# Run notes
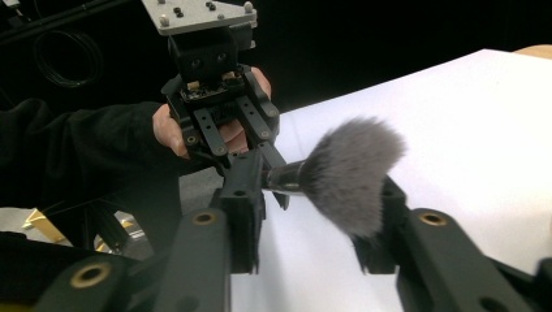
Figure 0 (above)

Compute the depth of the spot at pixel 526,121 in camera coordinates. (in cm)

I'd estimate 31.9 centimeters.

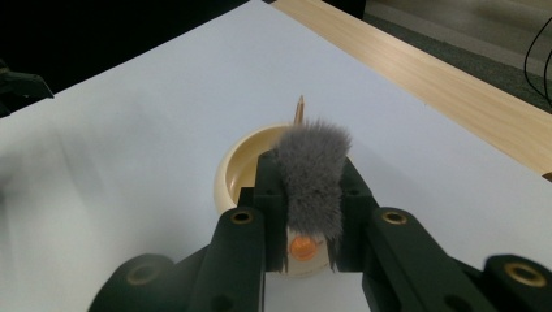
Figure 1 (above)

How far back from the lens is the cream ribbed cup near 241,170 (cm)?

It's 22.0 centimeters away.

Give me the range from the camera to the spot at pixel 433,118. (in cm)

I'd estimate 32.1 centimeters.

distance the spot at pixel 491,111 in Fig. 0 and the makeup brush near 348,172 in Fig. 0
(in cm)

I get 38.9 centimeters.

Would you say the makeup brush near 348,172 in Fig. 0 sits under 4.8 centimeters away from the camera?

no

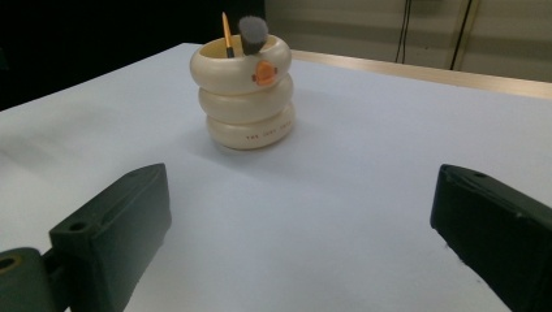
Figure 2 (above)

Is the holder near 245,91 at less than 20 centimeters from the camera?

no

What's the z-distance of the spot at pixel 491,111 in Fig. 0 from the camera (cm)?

I'd say 35.6 centimeters.

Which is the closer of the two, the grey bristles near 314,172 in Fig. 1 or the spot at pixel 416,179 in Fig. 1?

The grey bristles near 314,172 in Fig. 1, I think.

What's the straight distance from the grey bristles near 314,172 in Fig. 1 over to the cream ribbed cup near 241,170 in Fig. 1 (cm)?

14.5 centimeters

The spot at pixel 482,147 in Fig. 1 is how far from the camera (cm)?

Roughly 29.1 centimeters from the viewpoint.

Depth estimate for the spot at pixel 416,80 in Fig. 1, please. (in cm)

Around 38.6 centimeters.

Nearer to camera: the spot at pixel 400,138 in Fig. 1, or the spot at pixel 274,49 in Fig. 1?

The spot at pixel 400,138 in Fig. 1, by the look of it.

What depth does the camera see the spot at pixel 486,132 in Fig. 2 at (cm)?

I'd estimate 28.7 centimeters.

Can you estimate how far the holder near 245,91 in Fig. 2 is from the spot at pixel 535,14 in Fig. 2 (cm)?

Approximately 141.2 centimeters.

